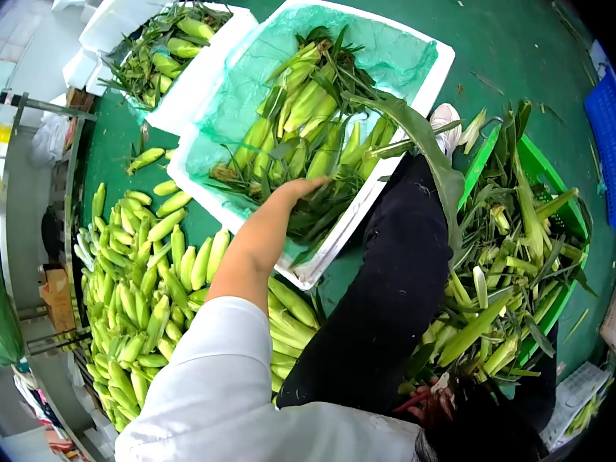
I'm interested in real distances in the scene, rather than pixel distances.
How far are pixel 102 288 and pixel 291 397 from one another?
1109 mm

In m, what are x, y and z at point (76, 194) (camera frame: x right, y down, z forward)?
(-2.118, -0.336, 1.363)

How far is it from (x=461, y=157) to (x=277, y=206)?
23.47 inches

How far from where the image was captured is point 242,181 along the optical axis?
659 mm

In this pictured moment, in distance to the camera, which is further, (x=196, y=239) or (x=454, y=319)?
(x=196, y=239)

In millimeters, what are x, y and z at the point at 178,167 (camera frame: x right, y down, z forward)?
(-305, -151, 488)

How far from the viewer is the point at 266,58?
1.616 feet

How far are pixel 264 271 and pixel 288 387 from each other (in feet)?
0.73

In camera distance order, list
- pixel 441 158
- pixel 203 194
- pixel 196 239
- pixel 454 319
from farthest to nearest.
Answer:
pixel 196 239 > pixel 203 194 > pixel 454 319 > pixel 441 158

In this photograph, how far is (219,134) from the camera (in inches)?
21.65

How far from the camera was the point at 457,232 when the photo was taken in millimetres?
333

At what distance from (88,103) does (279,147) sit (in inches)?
78.47

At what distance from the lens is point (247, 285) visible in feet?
0.95

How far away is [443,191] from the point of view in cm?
31.8

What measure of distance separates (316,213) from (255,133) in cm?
29.4

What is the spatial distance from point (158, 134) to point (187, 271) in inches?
27.26

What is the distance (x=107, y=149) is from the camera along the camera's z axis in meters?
1.03

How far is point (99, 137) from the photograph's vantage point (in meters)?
1.07

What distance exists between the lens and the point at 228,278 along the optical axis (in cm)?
27.9

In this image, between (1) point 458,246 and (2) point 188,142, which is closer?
(1) point 458,246

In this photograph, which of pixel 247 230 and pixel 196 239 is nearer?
pixel 247 230

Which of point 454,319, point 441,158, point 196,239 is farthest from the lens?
point 196,239

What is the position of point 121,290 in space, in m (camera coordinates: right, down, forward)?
(-0.763, 0.256, 0.732)
